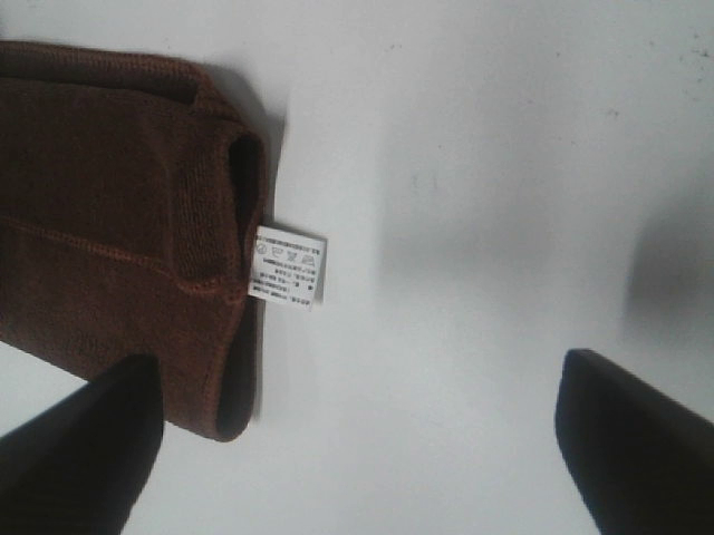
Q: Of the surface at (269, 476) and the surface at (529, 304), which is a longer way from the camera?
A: surface at (269, 476)
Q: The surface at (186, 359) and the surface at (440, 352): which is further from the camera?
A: surface at (186, 359)
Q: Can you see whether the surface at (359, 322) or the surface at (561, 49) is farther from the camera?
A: surface at (359, 322)
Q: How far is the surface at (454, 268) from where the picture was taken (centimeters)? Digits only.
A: 16.5
